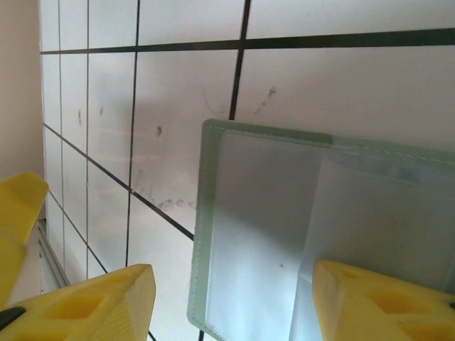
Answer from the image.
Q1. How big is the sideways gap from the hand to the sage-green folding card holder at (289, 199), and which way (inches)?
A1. 0.8 right

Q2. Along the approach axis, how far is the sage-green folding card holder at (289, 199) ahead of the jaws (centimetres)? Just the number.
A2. 2.3

